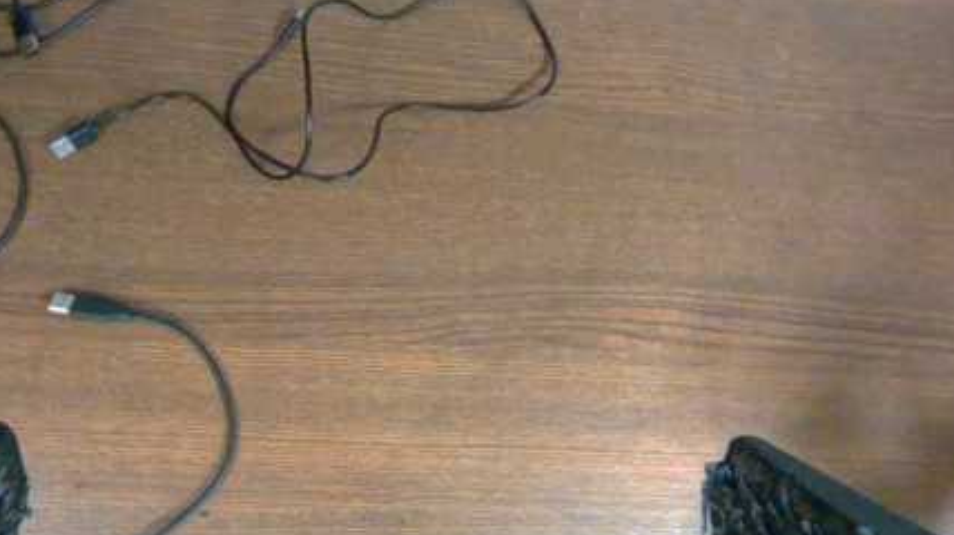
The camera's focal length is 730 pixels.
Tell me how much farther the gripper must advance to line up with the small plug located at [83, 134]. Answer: about 0.370 metres
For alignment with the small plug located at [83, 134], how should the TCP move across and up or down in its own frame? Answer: 0.195 metres left / 0.088 metres down
